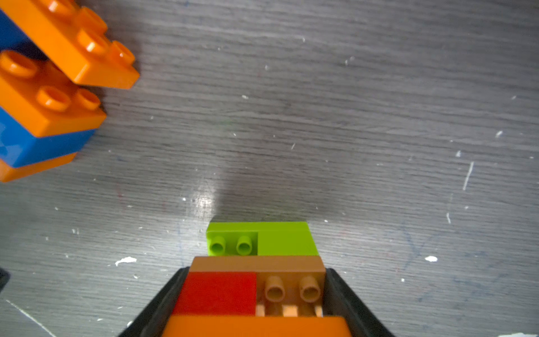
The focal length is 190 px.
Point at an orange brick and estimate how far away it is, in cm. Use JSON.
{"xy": [64, 28], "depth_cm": 6.6}
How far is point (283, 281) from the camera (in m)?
0.081
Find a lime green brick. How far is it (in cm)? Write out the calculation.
Position in the image: (233, 238)
Opposite edges: (207, 239), (312, 238)
Size in pixels = √((312 - 207)² + (239 - 238)²) = 105 px
Real size ≈ 5.9 cm
Depth = focal length · real size / size in pixels = 190 · 5.9 / 105 = 10.7 cm
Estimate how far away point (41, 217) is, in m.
0.124
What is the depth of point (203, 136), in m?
0.105
